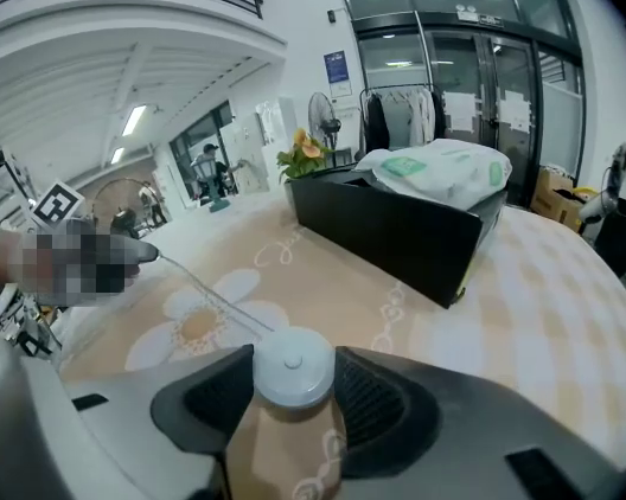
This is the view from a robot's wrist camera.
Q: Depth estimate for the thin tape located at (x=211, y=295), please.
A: 18.8 cm
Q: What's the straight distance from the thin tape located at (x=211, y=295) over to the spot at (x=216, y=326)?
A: 5.2 cm
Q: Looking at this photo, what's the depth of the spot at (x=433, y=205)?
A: 11.7 cm
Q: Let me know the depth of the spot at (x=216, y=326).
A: 14.9 cm
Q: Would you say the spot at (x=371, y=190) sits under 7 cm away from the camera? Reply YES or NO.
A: NO
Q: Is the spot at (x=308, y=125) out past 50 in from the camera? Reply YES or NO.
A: YES
